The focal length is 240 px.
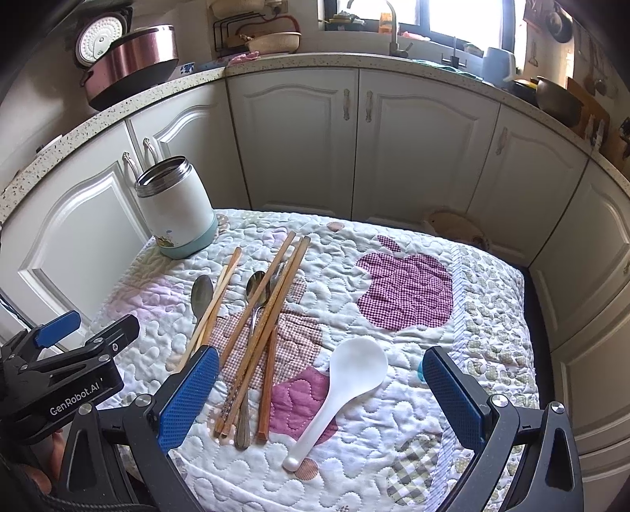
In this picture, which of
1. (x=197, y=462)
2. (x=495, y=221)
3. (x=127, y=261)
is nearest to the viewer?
(x=197, y=462)

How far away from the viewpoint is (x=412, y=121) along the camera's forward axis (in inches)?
23.84

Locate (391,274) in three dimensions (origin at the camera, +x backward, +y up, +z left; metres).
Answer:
(-0.294, 0.007, -0.093)

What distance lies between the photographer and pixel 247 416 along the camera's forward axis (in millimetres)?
194

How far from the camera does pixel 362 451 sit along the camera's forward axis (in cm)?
17.2

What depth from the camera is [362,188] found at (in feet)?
2.84

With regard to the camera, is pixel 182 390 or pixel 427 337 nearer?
pixel 182 390

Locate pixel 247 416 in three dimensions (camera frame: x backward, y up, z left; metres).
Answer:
(-0.194, -0.127, 0.064)

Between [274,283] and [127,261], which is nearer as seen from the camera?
[274,283]

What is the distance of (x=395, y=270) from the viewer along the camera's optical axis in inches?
11.74

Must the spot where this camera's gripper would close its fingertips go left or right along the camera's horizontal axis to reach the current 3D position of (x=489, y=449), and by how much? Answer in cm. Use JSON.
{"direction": "right", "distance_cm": 4.7}

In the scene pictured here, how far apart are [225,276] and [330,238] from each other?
0.486ft

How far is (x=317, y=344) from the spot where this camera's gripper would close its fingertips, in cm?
11.7

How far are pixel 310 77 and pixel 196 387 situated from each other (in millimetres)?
829

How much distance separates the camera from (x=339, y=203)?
94.9cm

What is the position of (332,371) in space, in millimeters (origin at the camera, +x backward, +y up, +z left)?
(-213, -85, -15)

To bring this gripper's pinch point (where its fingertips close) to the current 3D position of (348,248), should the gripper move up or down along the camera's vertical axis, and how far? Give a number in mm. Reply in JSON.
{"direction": "up", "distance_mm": 78}

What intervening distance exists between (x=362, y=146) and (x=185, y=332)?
0.77 meters

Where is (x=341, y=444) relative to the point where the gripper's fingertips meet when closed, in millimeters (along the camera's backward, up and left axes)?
(-49, -107, -20)

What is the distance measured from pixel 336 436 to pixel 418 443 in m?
0.08

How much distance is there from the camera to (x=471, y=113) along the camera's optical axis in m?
0.51

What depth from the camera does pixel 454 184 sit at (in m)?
0.73

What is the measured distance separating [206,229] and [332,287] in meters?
0.20

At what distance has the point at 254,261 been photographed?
311 millimetres

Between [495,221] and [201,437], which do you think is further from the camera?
[495,221]

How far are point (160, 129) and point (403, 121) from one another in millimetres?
709

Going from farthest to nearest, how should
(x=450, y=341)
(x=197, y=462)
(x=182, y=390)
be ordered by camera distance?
(x=450, y=341), (x=197, y=462), (x=182, y=390)
